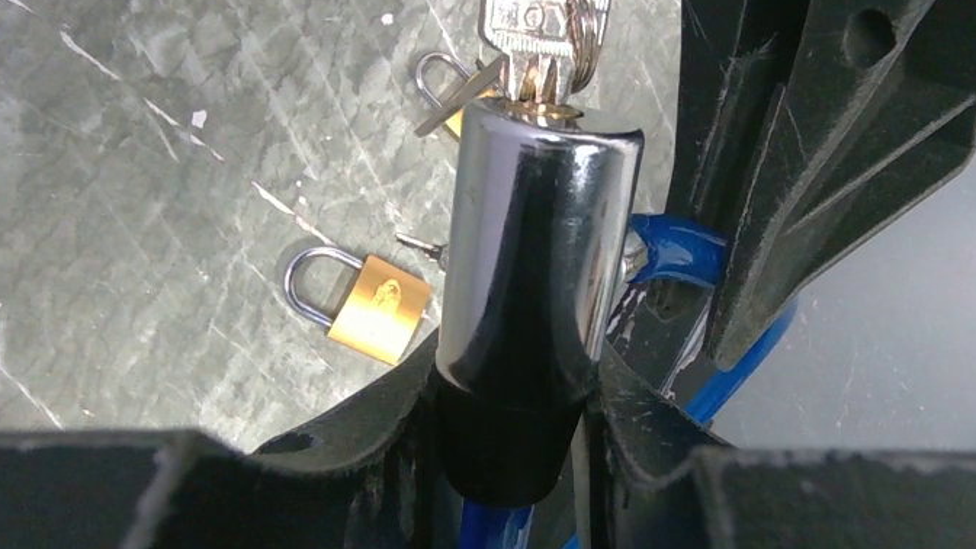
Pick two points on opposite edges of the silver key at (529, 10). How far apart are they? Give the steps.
True size ≈ 1.7 cm
Edges: (484, 4), (604, 22)
Apparent size = √((604 − 484)² + (22 − 4)²) = 121 px
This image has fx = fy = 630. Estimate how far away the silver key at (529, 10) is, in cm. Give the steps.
Distance = focal length × true size / apparent size = 630 × 1.7 / 121 = 8.9 cm
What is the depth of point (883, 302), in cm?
56.7
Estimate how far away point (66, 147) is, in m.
0.275
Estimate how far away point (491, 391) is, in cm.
10.1
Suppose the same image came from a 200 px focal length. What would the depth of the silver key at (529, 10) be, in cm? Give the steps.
Distance = focal length × true size / apparent size = 200 × 1.7 / 121 = 2.8 cm
